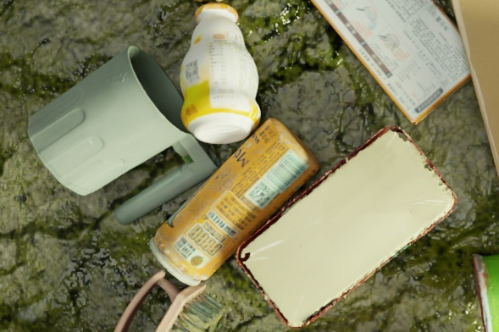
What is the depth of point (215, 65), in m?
0.594
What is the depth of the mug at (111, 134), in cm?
64.0
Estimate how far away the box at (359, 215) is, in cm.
61.5
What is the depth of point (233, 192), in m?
0.607
